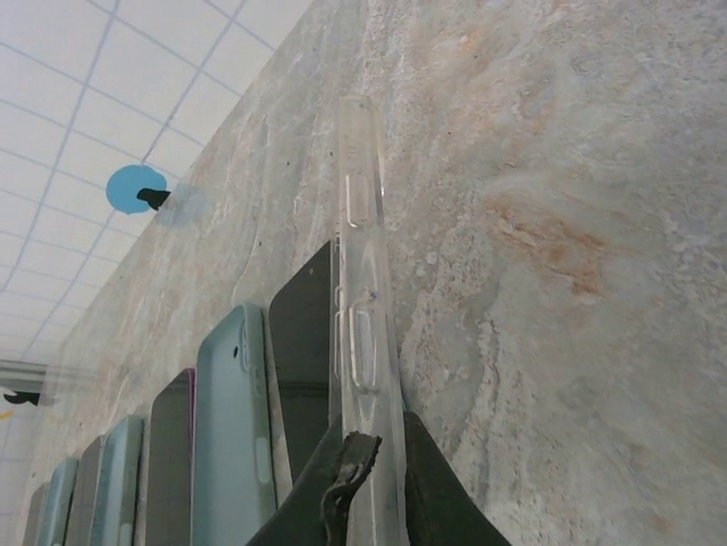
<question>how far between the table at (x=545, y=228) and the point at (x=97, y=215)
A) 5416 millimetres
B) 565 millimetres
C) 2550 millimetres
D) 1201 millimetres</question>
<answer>B)</answer>
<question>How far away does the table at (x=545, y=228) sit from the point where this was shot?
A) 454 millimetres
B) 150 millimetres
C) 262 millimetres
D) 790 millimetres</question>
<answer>B)</answer>
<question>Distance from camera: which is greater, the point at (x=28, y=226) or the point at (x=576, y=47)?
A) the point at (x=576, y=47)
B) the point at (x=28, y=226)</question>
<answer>B)</answer>
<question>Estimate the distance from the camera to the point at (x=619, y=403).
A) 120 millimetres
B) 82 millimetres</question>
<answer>A)</answer>
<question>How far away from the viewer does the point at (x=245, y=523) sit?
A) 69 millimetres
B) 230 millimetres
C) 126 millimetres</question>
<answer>B)</answer>
